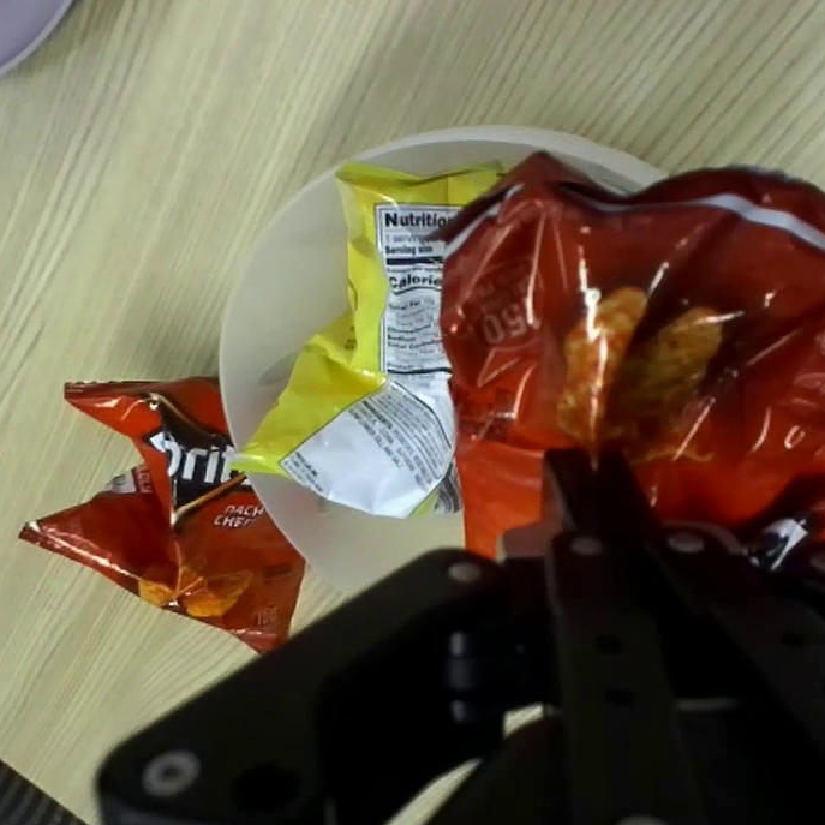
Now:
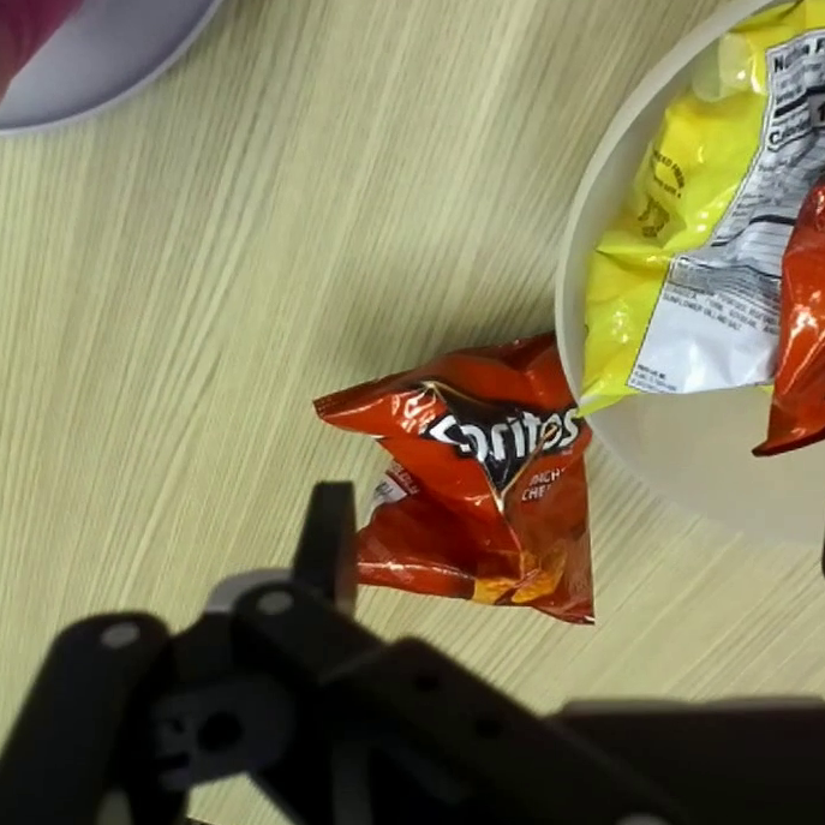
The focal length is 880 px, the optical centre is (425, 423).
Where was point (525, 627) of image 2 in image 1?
hidden
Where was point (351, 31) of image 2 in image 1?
[167, 79]
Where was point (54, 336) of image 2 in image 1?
out of view
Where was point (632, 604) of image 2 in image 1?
hidden
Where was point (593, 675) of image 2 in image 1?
hidden
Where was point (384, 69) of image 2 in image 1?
[191, 118]
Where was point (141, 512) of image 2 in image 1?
out of view
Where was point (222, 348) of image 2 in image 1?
[46, 321]
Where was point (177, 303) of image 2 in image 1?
[15, 270]
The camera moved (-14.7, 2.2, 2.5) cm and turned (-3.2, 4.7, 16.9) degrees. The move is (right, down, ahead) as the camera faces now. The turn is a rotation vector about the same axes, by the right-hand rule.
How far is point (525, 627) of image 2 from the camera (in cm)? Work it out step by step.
Match in image 1: hidden, so can't triangulate
Estimated depth ≈ 49.2 cm
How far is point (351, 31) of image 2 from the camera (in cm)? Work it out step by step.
Match in image 1: (167, 79)
Lens distortion: small
With the camera's turn undone = (167, 79) rotated by (3.2, -4.7, -16.9) degrees = (-22, 116)
Parallax in x = -22 − 351 = -373 px
Pixels from centre = -22 − 425 = -447 px
Depth = (focal length × move right − pixels from centre × move ahead) ÷ parallax = (880 × (-14.7) − (-447) × 2.5) ÷ (-373) = (-12936 − (-1117.5)) ÷ (-373) = -11818.5 ÷ (-373) = 31.7 cm
